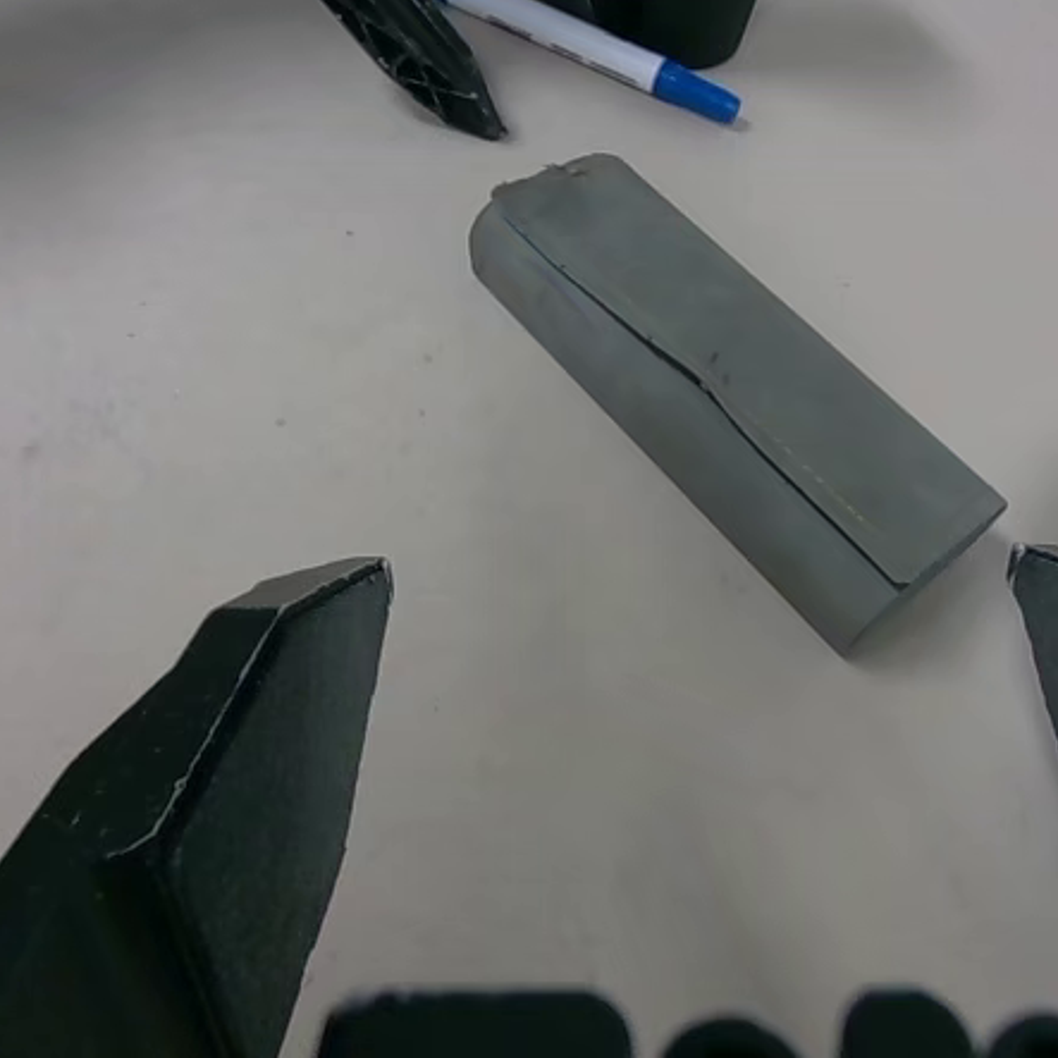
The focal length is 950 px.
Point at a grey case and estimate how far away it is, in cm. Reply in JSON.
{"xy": [846, 502], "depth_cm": 21.3}
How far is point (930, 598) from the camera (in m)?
0.233
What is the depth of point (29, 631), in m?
0.193
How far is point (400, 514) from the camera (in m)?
0.223
